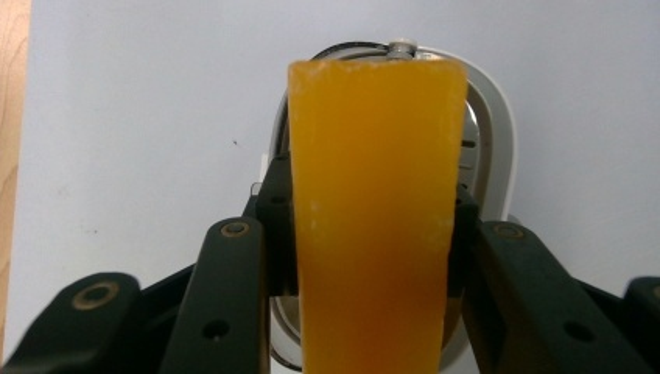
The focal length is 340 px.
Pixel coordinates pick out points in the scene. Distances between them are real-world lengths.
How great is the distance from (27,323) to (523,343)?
0.273 meters

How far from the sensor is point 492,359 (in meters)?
0.067

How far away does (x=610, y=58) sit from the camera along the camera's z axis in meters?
0.153

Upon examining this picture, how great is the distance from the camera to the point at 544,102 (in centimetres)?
15.8

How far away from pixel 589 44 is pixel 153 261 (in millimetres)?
248

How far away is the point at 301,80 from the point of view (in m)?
0.069

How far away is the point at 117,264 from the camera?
0.644ft

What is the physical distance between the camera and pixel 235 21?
17.6cm

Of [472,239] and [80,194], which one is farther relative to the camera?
[80,194]

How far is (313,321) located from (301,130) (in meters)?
0.044

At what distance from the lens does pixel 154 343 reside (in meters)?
0.064

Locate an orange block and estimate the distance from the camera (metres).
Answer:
[372,156], 0.070 metres

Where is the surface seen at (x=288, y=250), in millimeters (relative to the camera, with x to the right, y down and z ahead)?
(-11, 16, 86)

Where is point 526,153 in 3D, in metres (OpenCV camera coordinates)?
(0.094, -0.016, 0.161)

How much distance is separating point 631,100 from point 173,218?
0.772ft

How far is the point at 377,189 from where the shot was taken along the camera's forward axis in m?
0.071

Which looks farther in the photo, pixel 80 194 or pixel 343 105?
pixel 80 194

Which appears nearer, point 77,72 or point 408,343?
point 408,343
